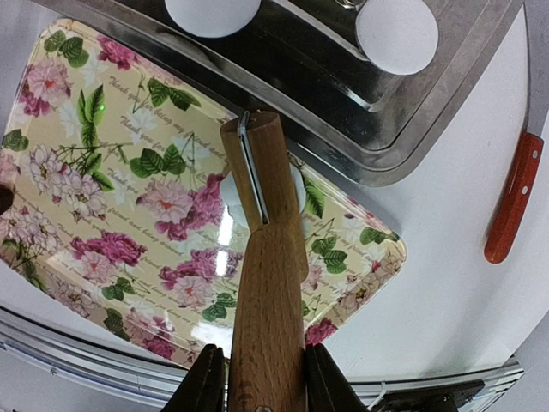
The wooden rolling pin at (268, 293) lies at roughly 101mm from the camera.
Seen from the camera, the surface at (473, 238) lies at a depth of 214mm.
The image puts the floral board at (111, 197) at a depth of 186mm.
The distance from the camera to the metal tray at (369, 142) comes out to 176mm.
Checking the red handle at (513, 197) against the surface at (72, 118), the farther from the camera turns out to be the red handle at (513, 197).
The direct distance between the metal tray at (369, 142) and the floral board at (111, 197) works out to 175mm.
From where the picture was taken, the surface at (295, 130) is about 172mm away.
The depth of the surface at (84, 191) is 183mm.
